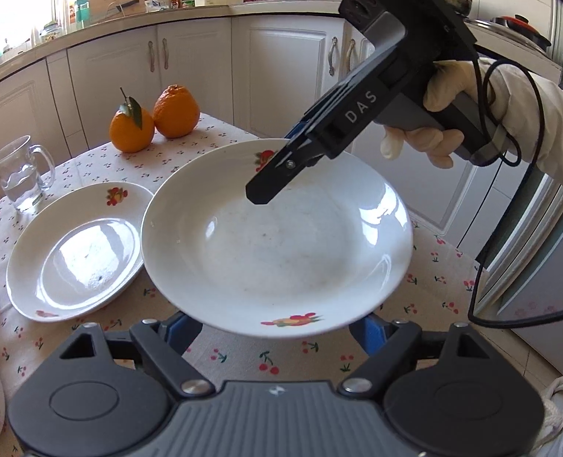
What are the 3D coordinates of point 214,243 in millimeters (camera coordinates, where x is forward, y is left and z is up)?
(187, 46, -10)

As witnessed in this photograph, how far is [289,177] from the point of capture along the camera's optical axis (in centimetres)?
15.1

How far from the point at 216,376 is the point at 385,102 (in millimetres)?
192

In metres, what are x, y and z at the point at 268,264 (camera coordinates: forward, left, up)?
(0.175, 0.008, -0.023)

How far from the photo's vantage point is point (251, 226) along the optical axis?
0.202 meters

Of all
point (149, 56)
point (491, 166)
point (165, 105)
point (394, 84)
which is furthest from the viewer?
point (149, 56)

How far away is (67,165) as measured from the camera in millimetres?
365

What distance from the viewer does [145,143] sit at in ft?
1.286

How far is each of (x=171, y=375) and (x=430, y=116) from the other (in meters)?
0.207

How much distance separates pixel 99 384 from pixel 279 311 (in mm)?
105

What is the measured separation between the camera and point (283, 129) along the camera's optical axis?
1163 millimetres

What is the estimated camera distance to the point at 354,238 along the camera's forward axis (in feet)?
0.624

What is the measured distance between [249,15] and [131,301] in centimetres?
123.3

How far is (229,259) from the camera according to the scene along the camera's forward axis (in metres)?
0.176

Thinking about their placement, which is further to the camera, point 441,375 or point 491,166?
point 491,166

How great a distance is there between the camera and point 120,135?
360mm

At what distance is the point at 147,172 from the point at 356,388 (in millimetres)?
378

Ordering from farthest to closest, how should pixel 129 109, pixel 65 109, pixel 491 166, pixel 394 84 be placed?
pixel 65 109 > pixel 491 166 > pixel 129 109 > pixel 394 84

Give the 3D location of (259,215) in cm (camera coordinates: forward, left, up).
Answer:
(21.2, 1.7, 1.0)

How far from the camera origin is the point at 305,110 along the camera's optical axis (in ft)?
3.340

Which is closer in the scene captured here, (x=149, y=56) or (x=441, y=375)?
(x=441, y=375)

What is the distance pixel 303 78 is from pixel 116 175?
83.5 cm

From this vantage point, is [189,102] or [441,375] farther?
[189,102]
